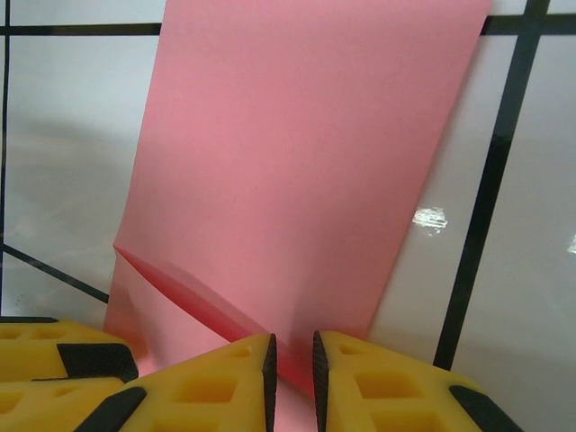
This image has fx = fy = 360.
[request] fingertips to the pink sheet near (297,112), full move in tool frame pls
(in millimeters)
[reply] I'd say 0 millimeters right, 55 millimeters up and 31 millimeters forward.
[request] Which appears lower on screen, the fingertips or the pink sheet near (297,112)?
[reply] In the picture, the fingertips appear lower than the pink sheet near (297,112).
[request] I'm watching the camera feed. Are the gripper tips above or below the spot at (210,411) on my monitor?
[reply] The gripper tips appear above the spot at (210,411) in the photo.
